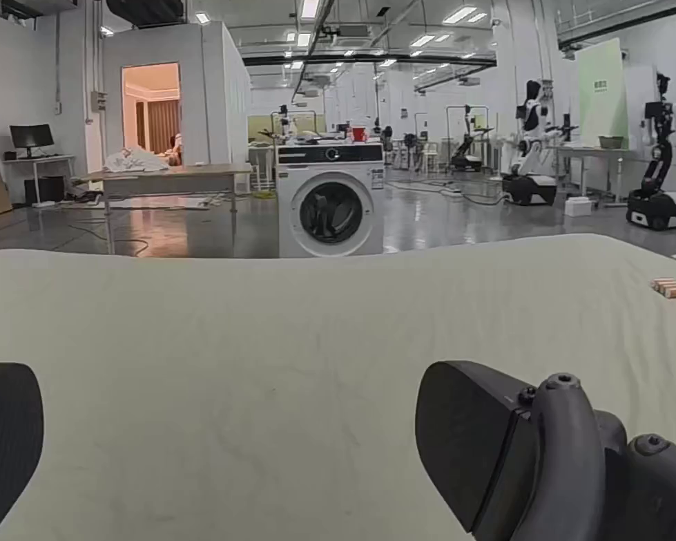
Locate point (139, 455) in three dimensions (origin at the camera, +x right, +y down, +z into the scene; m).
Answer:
(-0.192, 0.209, 0.356)

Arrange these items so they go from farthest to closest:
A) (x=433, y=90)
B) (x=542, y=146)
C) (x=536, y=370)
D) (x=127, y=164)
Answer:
(x=433, y=90) → (x=542, y=146) → (x=127, y=164) → (x=536, y=370)

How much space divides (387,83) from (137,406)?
27.800 ft

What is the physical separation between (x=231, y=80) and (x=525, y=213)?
5492mm

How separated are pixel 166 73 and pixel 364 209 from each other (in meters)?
6.048

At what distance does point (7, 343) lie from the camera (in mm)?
481

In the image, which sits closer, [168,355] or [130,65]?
[168,355]

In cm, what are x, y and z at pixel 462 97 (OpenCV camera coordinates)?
(297.0, -363.3, 800.5)

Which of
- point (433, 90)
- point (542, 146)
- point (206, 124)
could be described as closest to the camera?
point (542, 146)

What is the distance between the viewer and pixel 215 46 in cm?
575.4

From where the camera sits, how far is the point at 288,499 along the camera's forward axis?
337mm

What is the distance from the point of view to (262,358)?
57.5 centimetres

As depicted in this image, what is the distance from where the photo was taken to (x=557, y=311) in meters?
0.701

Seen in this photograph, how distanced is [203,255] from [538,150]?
4269 mm

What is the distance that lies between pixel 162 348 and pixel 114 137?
6.994m

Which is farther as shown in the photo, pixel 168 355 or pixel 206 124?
pixel 206 124

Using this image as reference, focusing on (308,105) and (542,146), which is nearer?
(542,146)

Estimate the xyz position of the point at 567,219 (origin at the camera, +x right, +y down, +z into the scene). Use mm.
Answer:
(2575, -408, 3946)

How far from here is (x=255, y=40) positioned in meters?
7.781

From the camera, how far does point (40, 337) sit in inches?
20.54

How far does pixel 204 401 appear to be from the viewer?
0.461 metres

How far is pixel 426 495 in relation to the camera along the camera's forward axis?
346 mm

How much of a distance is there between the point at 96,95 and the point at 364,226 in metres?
5.953
